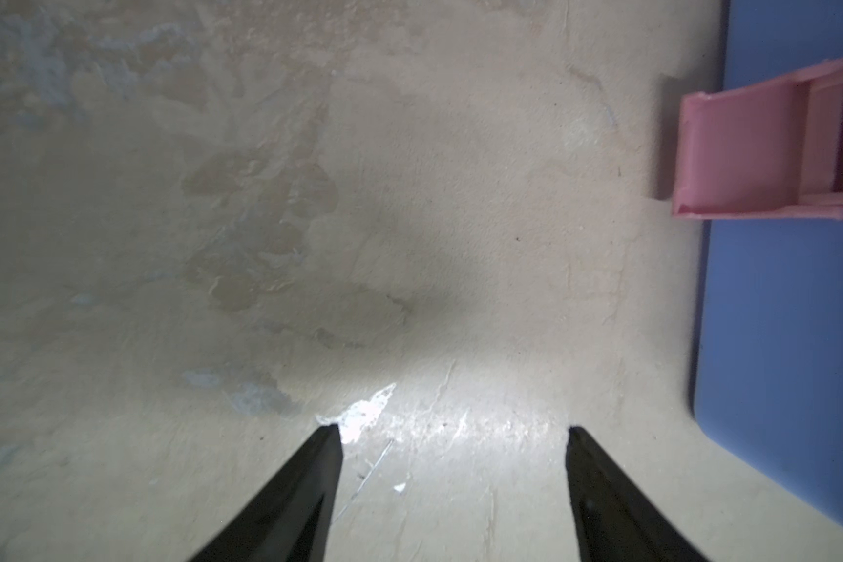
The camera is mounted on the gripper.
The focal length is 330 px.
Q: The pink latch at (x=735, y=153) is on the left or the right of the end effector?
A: Right.
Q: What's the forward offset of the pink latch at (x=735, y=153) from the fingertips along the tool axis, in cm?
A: 6.9 cm.
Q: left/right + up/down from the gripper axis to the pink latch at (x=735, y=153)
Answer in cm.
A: Right by 11.3 cm, up by 6.5 cm.
